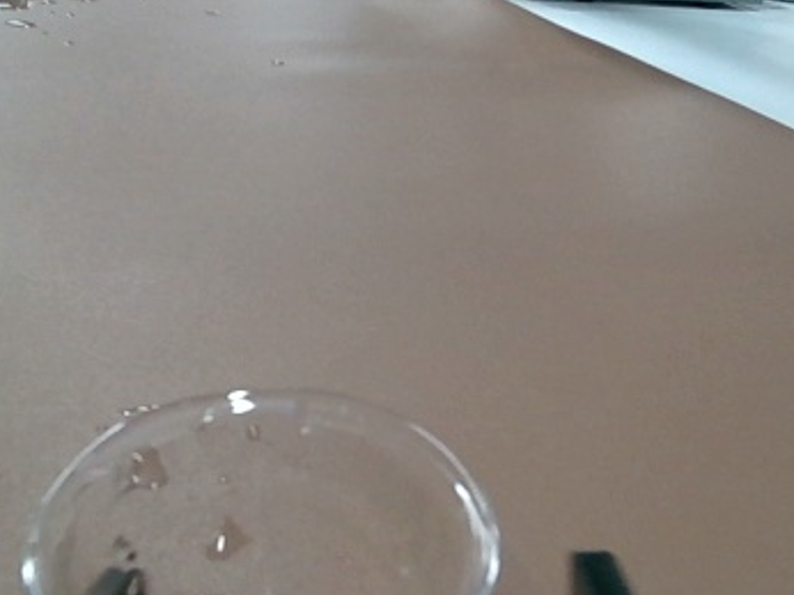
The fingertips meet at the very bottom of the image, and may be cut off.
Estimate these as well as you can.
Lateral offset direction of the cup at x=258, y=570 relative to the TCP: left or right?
Left

